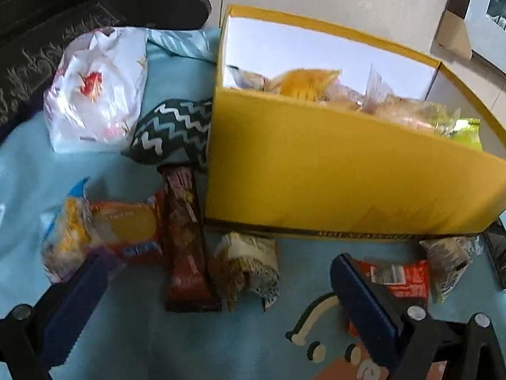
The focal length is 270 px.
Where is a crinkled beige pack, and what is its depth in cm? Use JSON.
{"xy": [245, 267], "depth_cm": 14.5}
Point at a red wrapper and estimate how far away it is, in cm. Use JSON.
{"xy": [396, 276], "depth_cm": 16.6}
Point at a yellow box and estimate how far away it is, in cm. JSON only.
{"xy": [343, 179], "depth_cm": 15.5}
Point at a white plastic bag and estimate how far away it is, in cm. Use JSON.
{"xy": [99, 95], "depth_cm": 24.6}
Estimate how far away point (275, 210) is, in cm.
18.5
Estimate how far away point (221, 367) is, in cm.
14.0
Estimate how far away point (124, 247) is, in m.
0.169
